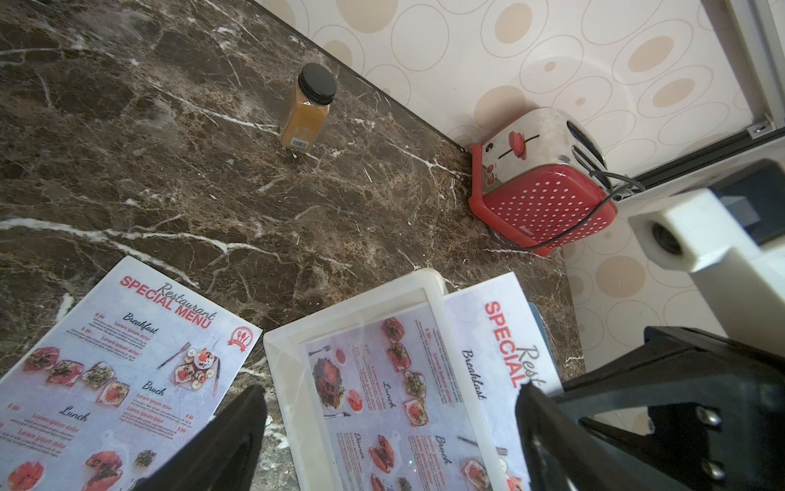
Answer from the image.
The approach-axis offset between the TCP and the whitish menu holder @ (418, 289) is 0.084 m.
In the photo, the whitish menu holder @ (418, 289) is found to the right of the gripper.
